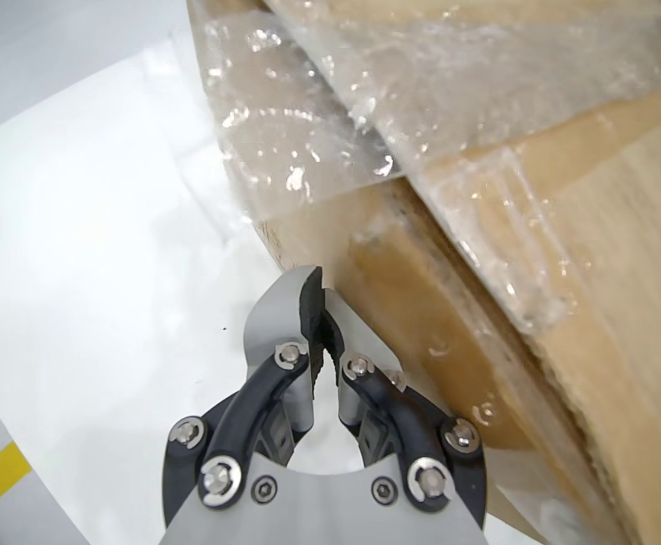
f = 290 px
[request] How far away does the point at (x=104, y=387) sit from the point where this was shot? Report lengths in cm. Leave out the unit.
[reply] 71.6
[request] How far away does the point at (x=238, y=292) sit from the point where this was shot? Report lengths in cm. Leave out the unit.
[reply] 87.4
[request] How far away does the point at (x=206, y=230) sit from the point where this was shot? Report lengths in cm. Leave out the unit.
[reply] 93.0
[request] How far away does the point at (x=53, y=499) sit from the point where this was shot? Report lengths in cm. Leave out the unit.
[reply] 61.2
